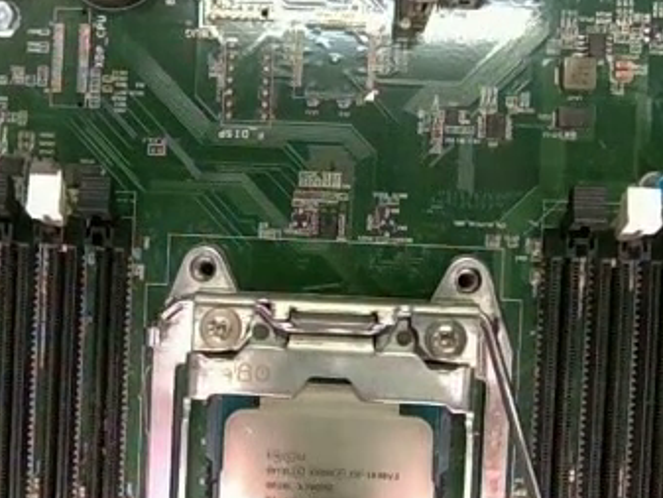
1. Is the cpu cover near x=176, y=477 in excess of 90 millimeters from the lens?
Yes
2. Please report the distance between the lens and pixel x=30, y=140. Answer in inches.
6.5 inches
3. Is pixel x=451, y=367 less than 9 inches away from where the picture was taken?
Yes
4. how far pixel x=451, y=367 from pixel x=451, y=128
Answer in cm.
5.0 centimeters
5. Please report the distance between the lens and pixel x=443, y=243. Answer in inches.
6.6 inches
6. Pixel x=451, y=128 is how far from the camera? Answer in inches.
6.6 inches
